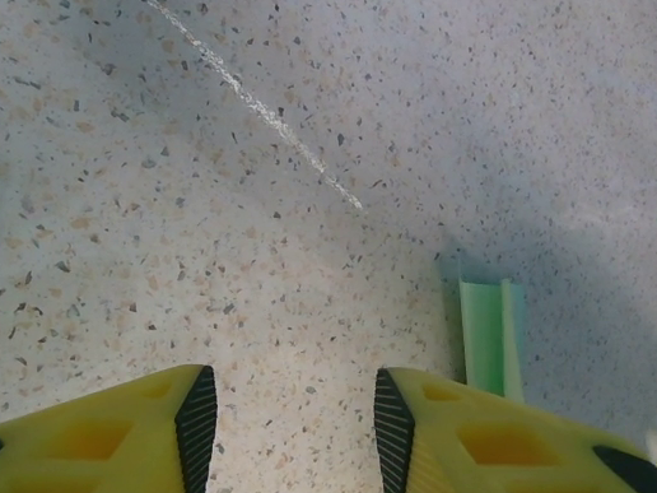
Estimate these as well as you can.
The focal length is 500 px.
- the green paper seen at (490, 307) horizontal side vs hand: right
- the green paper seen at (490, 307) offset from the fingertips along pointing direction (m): 0.121
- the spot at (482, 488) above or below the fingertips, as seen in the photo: below
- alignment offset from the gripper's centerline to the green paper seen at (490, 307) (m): right: 0.092 / down: 0.075
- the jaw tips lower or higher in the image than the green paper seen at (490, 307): lower
